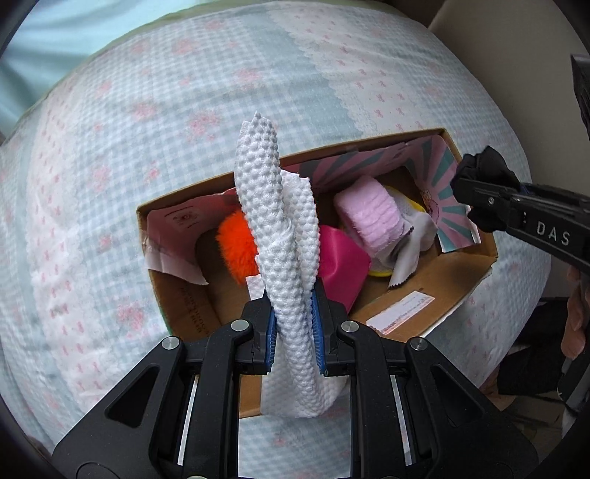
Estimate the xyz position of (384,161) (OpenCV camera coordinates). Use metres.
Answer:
(0.095, -0.071, 0.222)

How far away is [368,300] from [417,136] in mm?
190

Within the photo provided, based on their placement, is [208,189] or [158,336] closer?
[208,189]

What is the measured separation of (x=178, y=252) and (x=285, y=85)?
0.885 feet

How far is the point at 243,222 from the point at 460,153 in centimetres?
39.9

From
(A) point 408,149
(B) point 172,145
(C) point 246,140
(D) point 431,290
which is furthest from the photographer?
(B) point 172,145

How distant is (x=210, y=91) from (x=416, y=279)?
14.60 inches

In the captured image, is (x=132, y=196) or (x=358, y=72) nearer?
(x=132, y=196)

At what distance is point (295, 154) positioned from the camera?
16.4 cm

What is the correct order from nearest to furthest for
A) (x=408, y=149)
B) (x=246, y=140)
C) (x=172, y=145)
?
(x=246, y=140)
(x=408, y=149)
(x=172, y=145)

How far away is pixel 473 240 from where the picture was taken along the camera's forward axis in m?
0.208

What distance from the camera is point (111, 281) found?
20.5 cm

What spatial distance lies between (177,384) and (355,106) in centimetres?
36.3

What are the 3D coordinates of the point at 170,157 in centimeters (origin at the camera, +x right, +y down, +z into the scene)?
(-15.8, -8.9, 24.5)

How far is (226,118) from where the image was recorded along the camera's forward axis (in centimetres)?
26.6

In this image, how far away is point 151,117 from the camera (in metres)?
0.250

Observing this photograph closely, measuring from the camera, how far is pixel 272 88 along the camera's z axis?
283mm

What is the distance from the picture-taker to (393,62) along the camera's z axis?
13.30 inches

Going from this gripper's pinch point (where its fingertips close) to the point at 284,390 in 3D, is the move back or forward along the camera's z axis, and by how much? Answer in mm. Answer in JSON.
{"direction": "back", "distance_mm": 28}

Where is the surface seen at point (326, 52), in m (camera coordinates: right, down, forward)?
(0.056, -0.314, 0.315)

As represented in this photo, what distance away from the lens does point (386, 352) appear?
0.063 meters

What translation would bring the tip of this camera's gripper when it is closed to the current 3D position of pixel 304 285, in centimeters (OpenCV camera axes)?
(0.5, -0.7, -2.5)

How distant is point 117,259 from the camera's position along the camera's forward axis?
0.695 ft

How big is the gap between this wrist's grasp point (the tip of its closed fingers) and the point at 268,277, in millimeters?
43

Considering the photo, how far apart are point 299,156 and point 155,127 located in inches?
8.98

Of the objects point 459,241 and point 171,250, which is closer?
point 171,250

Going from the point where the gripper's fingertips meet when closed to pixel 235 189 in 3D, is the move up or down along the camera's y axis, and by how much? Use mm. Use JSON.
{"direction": "up", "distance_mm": 63}
